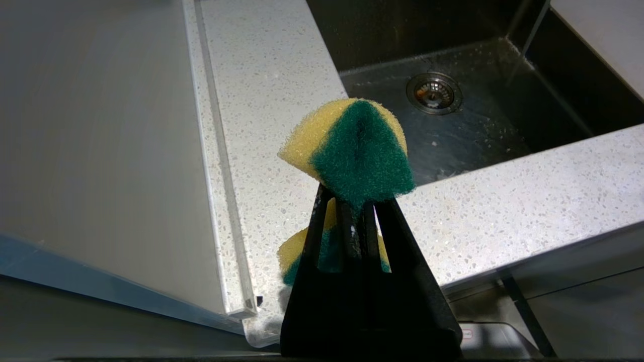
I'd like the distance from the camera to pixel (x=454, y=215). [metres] 0.32 metres
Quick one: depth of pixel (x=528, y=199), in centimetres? 32 centimetres
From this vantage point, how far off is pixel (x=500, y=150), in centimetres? 60 centimetres
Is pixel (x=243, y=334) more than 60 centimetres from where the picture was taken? no
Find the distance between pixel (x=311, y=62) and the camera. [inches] 17 inches
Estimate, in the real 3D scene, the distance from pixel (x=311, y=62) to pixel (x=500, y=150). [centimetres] 39 centimetres
